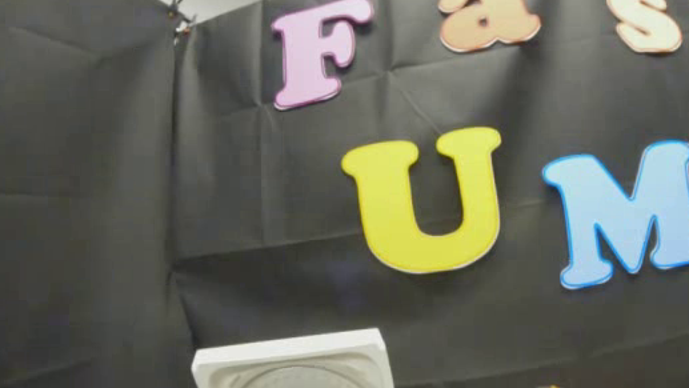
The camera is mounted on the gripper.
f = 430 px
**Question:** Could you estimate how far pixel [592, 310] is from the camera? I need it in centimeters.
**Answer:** 75.7

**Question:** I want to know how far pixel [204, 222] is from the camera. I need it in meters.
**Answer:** 1.104

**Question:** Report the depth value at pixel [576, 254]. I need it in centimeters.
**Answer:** 79.1

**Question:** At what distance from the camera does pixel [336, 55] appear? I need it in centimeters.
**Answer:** 108.2

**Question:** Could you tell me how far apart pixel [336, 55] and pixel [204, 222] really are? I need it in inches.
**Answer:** 23.8

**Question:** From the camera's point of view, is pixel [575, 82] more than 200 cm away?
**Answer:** No.

